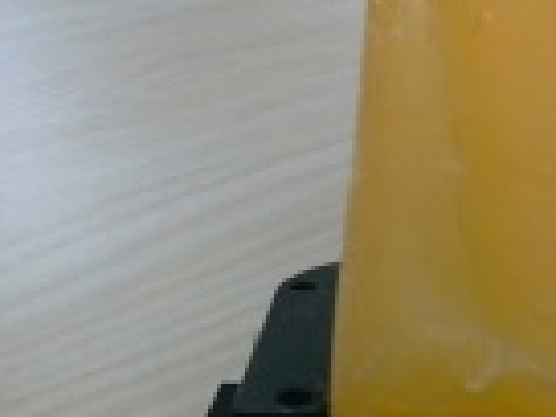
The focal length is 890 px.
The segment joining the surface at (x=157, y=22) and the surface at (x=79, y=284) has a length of 15.0 centimeters.
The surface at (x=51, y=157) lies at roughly 32.5 centimeters from the camera.
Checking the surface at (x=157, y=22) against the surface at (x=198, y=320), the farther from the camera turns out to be the surface at (x=157, y=22).
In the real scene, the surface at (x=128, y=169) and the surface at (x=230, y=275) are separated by 6.3 centimeters, point to point.
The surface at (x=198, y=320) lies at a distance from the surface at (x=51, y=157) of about 9.5 centimeters.
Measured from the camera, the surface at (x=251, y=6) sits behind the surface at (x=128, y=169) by 8.1 centimeters.
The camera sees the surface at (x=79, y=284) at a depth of 27.8 centimeters.
